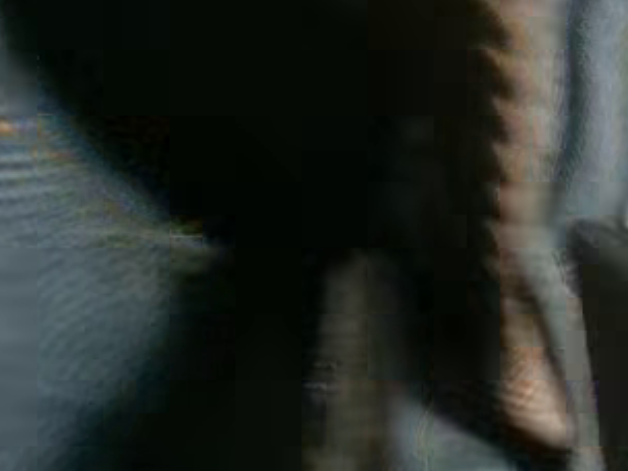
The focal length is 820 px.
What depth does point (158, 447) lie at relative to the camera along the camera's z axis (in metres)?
0.066

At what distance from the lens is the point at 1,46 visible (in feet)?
0.240

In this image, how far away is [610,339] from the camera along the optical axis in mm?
77

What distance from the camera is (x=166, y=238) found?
8.6 cm

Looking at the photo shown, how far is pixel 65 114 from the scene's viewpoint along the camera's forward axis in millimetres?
78

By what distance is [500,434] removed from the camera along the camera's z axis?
102mm

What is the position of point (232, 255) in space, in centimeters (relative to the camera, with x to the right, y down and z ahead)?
(-0.9, 0.2, 9.1)

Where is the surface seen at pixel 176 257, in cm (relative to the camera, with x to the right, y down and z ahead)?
(-1.4, 0.2, 8.6)

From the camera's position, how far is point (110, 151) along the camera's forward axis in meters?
0.081

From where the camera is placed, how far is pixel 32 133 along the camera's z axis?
7.6 centimetres

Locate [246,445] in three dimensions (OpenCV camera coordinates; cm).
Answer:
(-0.5, 1.6, 6.3)

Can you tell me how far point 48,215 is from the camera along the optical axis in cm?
7.7
